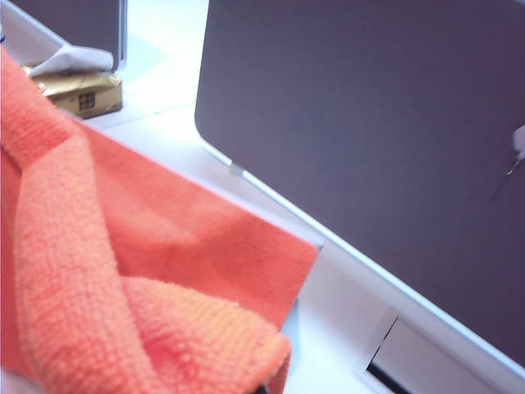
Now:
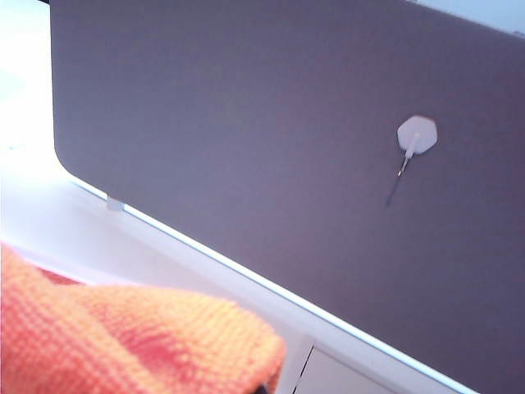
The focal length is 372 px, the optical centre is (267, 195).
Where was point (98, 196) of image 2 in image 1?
[223, 162]
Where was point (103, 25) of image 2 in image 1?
[253, 19]
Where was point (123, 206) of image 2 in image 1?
[242, 173]
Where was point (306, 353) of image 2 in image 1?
[390, 321]
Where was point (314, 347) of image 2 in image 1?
[398, 318]
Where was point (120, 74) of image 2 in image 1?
[260, 61]
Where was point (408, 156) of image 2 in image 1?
[520, 157]
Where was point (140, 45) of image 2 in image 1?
[282, 38]
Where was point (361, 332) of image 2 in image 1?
[444, 314]
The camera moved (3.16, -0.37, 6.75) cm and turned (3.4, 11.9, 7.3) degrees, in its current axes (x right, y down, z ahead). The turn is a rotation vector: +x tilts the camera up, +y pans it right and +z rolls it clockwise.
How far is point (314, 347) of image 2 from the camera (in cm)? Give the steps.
Same point in image 1: (398, 318)
Lens distortion: small
Corrected for the turn = (398, 318) rotated by (-3.4, -11.9, -7.3) degrees = (333, 323)
Shift in y = 323 - 347 = -24 px
Pixels from centre = 323 - 195 = 128 px
Depth = (focal length * move down - pixels from centre * move ahead) / shift = (372 * (-0.37) - 128 * 6.75) / (-24) = (-137.64 - 864) / (-24) = -1001.64 / (-24) = 41.7 cm
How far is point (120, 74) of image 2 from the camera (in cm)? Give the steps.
Same point in image 1: (260, 61)
Lens distortion: small
Corrected for the turn = (260, 61) rotated by (-3.4, -11.9, -7.3) degrees = (166, 89)
Shift in x = 166 - 120 = 46 px
Pixels from centre = 166 - 267 = -101 px
Depth = (focal length * move right - pixels from centre * move ahead) / shift = (372 * 3.16 - (-101) * 6.75) / 46 = (1175.52 - (-681.75)) / 46 = 1857.27 / 46 = 40.4 cm
